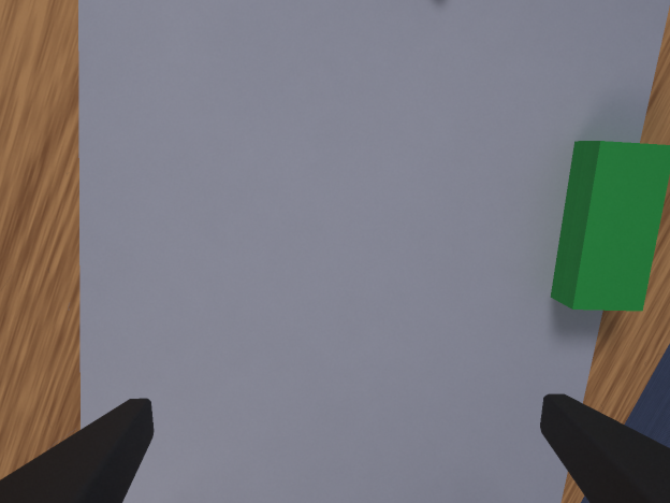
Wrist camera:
The distance between the camera and the block at (x=610, y=224) comes out to 0.213 m.
The estimated depth of the spot at (x=556, y=460) from the camera is 0.256 m.
From where the picture was taken, the spot at (x=404, y=316) is about 0.230 m away.
The z-distance from the camera to the spot at (x=603, y=205) is 0.211 m.
Looking through the camera, the spot at (x=146, y=166) is about 0.204 m away.
Between the spot at (x=67, y=185) and the spot at (x=497, y=309), the one lying at greater depth is the spot at (x=497, y=309).
Measured from the camera, the spot at (x=71, y=302) is 0.214 m away.
